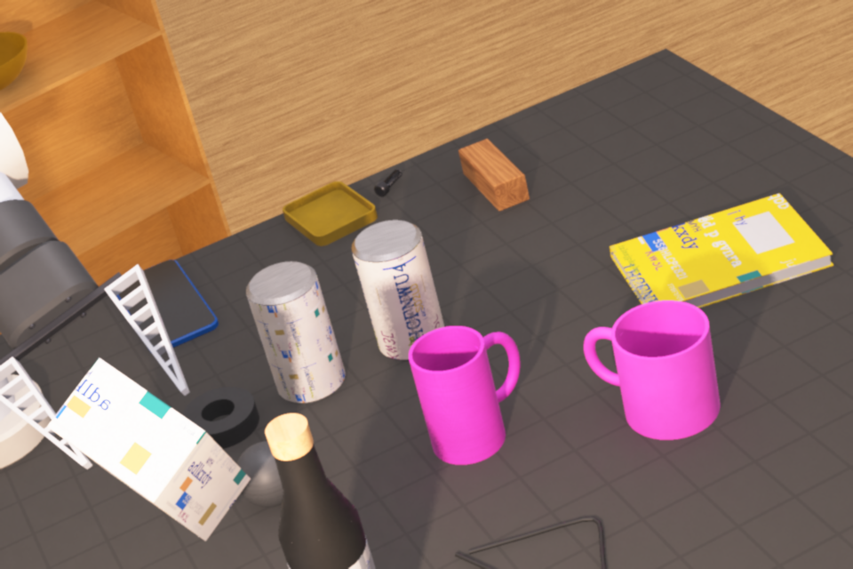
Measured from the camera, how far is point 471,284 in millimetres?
1668

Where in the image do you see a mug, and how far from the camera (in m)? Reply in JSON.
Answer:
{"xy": [662, 382], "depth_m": 1.379}

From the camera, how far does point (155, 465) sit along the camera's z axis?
1.163 metres

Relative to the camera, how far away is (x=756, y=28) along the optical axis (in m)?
3.839

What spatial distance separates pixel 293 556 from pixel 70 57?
147.7 centimetres

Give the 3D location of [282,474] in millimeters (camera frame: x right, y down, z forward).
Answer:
(-101, 132, 1163)

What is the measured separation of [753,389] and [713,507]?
5.86 inches

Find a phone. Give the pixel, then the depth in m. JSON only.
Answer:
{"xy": [173, 304], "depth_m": 1.736}

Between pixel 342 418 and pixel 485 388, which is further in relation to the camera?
pixel 342 418

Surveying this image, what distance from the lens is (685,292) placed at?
155.7cm

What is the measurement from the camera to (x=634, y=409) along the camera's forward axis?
1413mm

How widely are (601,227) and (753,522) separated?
468 mm

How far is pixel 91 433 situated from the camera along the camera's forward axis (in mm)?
1175

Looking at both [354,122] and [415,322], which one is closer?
[415,322]

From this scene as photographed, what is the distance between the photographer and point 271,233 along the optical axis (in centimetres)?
183.0

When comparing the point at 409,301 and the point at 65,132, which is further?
the point at 65,132

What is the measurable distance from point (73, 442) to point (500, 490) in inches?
15.44

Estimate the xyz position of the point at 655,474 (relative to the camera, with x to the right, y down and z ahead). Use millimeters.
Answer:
(189, 157, 1381)

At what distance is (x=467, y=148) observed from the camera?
1826 millimetres
